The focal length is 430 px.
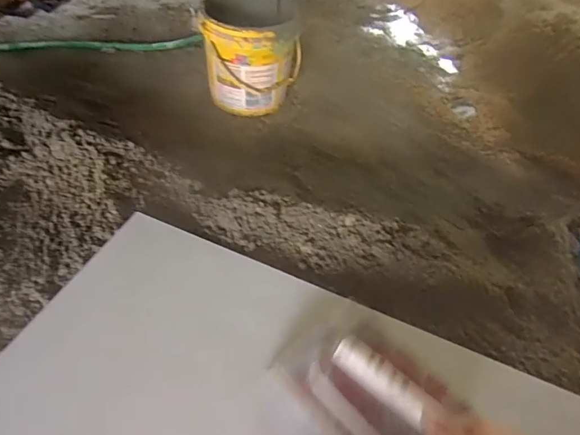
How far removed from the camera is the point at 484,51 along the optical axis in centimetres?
128.0

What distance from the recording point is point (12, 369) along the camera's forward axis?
0.573 meters

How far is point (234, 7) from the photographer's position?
1.035 meters

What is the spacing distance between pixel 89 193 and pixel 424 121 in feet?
2.840

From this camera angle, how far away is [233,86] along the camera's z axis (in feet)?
3.538

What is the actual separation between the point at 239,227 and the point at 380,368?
338mm

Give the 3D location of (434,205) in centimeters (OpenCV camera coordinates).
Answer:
(32.7, -2.7, 98.3)

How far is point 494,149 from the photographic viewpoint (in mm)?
1115

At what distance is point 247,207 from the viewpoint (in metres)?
0.761

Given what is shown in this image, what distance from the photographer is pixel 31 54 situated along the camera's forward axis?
1222mm

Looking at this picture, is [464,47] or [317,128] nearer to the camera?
[317,128]

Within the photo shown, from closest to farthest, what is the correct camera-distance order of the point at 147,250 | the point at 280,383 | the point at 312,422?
the point at 312,422, the point at 280,383, the point at 147,250

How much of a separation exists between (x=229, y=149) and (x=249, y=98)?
155 millimetres

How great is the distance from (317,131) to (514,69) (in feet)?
2.029

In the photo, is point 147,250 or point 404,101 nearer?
point 147,250

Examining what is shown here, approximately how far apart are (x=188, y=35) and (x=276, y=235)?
0.982 meters

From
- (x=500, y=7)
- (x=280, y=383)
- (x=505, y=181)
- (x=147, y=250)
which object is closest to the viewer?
(x=280, y=383)

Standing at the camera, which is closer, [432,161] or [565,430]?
[565,430]

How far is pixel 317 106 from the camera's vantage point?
1.180 metres

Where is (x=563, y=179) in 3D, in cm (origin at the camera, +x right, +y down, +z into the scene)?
(65.7, -9.0, 105.1)

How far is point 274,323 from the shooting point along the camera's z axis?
0.613 metres

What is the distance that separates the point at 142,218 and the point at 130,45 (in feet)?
2.762

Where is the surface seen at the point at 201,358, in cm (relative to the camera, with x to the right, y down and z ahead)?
(-11.7, 18.7, 57.3)
